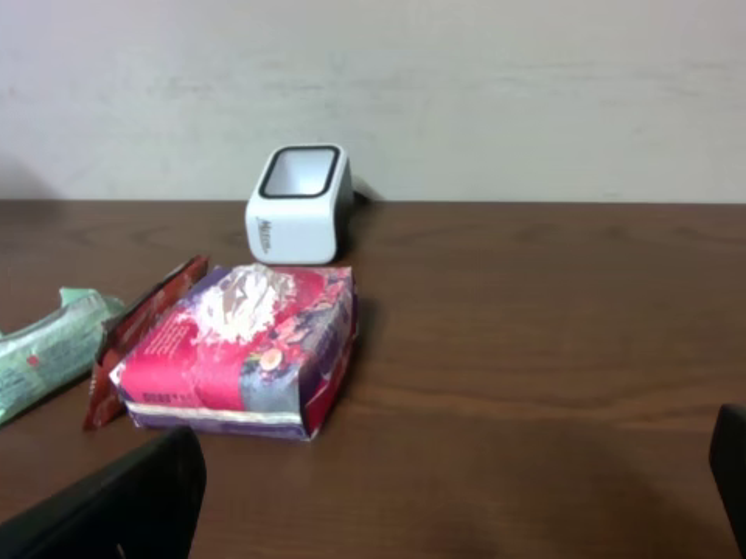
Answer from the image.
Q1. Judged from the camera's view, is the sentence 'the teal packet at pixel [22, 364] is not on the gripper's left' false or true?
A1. False

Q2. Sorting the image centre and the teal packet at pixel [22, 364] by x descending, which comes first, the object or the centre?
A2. The centre

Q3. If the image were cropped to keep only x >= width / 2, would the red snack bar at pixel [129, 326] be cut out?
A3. Yes

